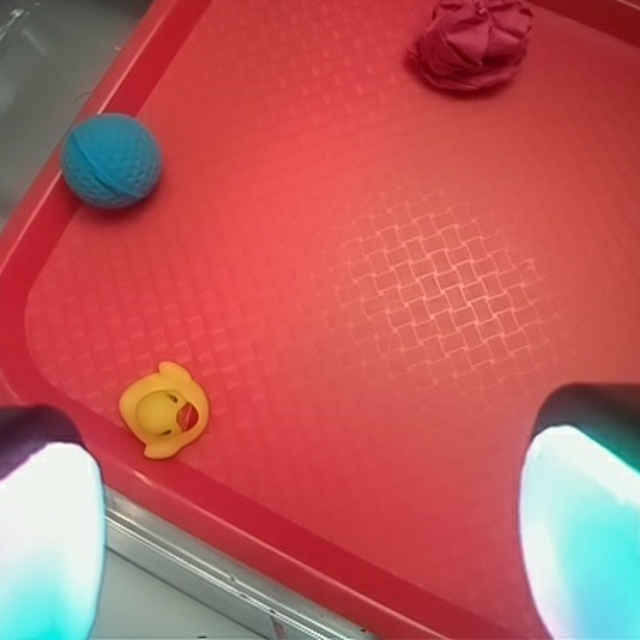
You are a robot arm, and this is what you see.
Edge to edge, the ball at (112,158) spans 4.1 centimeters.
